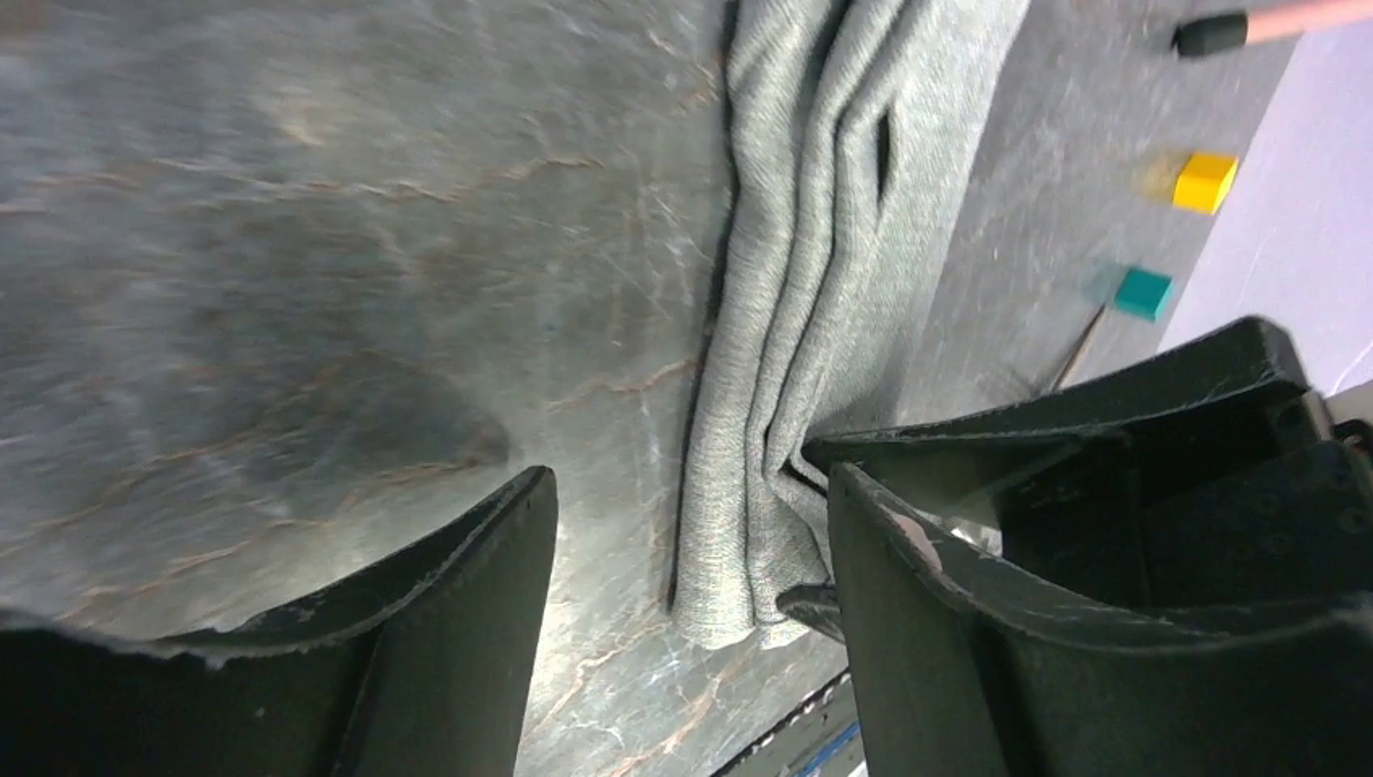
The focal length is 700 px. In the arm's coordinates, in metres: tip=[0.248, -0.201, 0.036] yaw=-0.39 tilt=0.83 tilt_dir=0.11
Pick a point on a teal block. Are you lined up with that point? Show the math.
Teal block: at (1147, 287)
Going straight down, the gripper lands at: (604, 425)
Offset right in the picture ~ 0.425 m
Offset up in the picture ~ -0.079 m (measured parallel to the ground, though from here the point appears above the landing spot)
Picture right, in the arm's axes = (cos(yaw), sin(yaw)) = (cos(-0.39), sin(-0.39)) = (0.925, -0.380)
Picture up, in the arm's axes = (-sin(yaw), cos(yaw)) = (0.380, 0.925)
Move = offset right * picture right + offset up * picture up = 0.425 * (0.925, -0.380) + (-0.079) * (0.380, 0.925) = (0.363, -0.235) m
Target = tip + move = (0.248, -0.201) + (0.363, -0.235) = (0.611, -0.436) m
Length of the move = sqrt(0.363**2 + (-0.235)**2) = 0.432 m
Lined up (within 0.02 m)? 0.432 >= 0.02, so no
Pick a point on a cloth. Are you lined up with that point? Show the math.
Cloth: at (860, 76)
Going straight down, the gripper lands at: (604, 425)
Offset right in the picture ~ 0.060 m
Offset up in the picture ~ 0.073 m
Picture right, in the arm's axes = (cos(yaw), sin(yaw)) = (cos(-0.39), sin(-0.39)) = (0.925, -0.380)
Picture up, in the arm's axes = (-sin(yaw), cos(yaw)) = (0.380, 0.925)
Move = offset right * picture right + offset up * picture up = 0.060 * (0.925, -0.380) + 0.073 * (0.380, 0.925) = (0.083, 0.045) m
Target = tip + move = (0.248, -0.201) + (0.083, 0.045) = (0.331, -0.156) m
Length of the move = sqrt(0.083**2 + 0.045**2) = 0.094 m
Lined up (within 0.02 m)? 0.094 >= 0.02, so no
